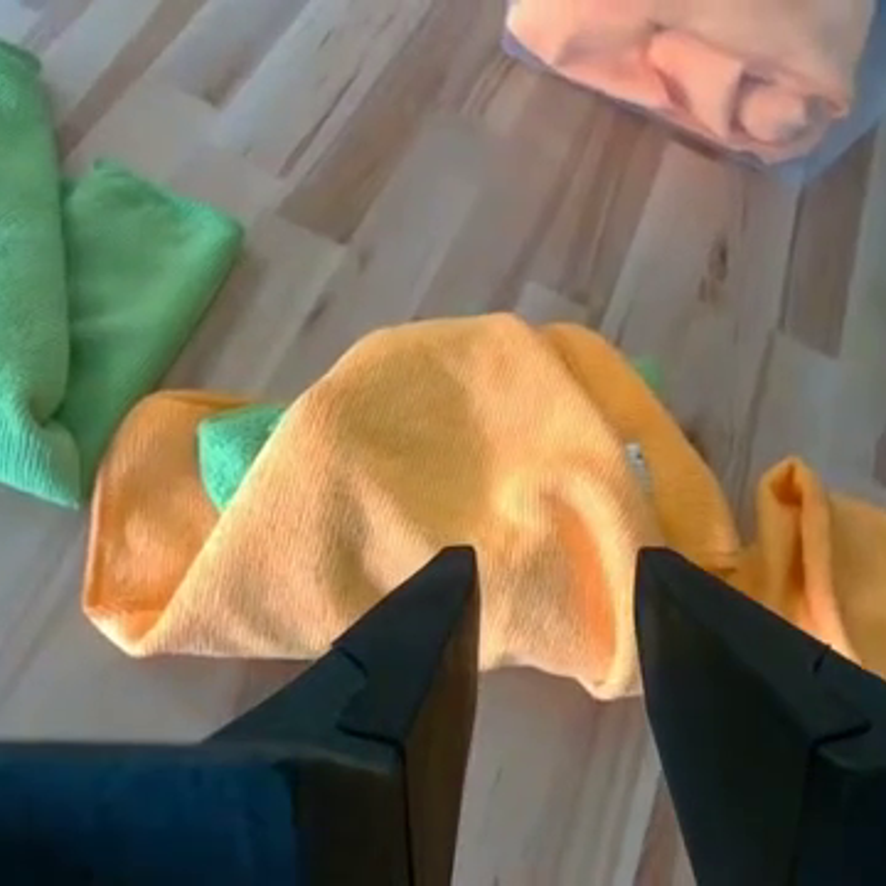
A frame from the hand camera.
Input: Lateral offset, tool tip to the orange towel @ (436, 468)? I need it in centimeters. Round it. Return JSON. Positive means right.
Output: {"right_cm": -3}
Input: What is the forward (approach-axis) distance from the jaw tips to the orange towel? I need it in centimeters. Round it. Return JSON.
Output: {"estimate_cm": 18}
